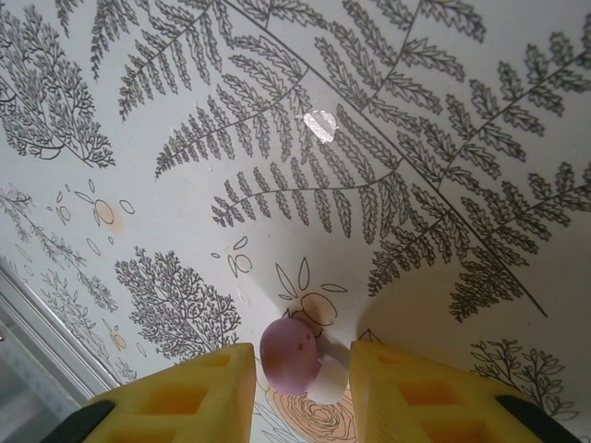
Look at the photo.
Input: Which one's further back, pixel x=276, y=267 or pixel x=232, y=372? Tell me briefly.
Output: Pixel x=276, y=267 is the farther one.
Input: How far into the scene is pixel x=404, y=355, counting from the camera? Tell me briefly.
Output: 8 cm.
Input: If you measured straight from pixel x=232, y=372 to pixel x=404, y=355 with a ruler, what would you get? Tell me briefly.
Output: The distance is about 4 cm.
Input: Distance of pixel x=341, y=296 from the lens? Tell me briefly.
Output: Around 9 cm.
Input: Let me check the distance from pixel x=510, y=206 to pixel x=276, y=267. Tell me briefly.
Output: Best guess: 6 cm.
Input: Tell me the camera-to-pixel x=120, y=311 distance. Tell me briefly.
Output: The camera is 15 cm from pixel x=120, y=311.
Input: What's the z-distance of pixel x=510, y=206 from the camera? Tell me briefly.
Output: 6 cm from the camera.
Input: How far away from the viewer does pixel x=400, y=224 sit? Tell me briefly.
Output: It's roughly 7 cm from the lens.
